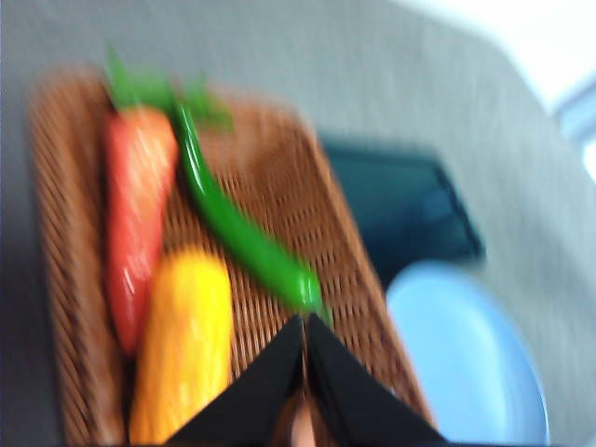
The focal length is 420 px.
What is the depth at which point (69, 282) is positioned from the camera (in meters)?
0.197

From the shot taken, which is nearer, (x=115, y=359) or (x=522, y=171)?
(x=115, y=359)

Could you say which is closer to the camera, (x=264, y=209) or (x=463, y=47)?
(x=264, y=209)

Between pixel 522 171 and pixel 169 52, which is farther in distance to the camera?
pixel 522 171

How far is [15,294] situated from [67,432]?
105 millimetres

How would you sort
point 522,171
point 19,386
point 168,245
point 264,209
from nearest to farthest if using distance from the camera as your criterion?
1. point 19,386
2. point 168,245
3. point 264,209
4. point 522,171

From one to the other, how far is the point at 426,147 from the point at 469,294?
0.717 feet

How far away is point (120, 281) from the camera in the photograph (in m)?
0.240

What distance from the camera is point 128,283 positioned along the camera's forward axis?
241 mm

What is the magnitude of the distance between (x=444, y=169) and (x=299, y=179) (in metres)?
0.299

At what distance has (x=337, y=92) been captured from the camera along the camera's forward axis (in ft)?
1.730

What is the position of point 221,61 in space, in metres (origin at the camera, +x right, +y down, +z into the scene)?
(-0.092, -0.166, 0.438)

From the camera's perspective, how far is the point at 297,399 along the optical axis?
0.347 feet

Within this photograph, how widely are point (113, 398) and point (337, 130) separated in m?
0.362

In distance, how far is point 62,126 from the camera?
0.788 feet

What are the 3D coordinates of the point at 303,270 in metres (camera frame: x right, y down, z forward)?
(-0.005, 0.034, 0.297)

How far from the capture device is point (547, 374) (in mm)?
475

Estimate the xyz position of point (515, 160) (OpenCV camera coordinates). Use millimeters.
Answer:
(353, -107, 731)

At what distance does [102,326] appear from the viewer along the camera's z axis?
0.726 ft

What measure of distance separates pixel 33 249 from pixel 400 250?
0.319 meters

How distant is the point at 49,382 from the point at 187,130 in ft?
0.557

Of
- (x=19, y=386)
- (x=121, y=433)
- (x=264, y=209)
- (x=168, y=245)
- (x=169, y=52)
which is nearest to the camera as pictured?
(x=121, y=433)

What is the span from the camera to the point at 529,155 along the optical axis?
0.775m
